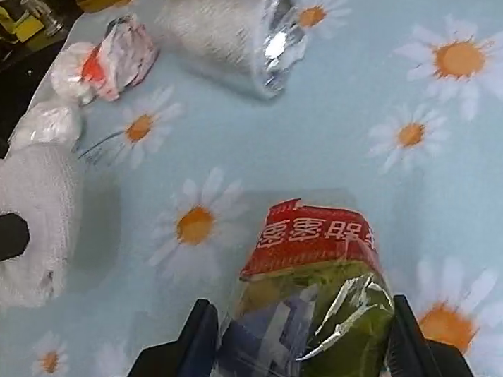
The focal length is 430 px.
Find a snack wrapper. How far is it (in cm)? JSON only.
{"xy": [302, 348], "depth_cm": 10.3}
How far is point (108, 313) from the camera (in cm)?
21.8
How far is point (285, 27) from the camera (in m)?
0.214
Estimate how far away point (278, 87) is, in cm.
23.0
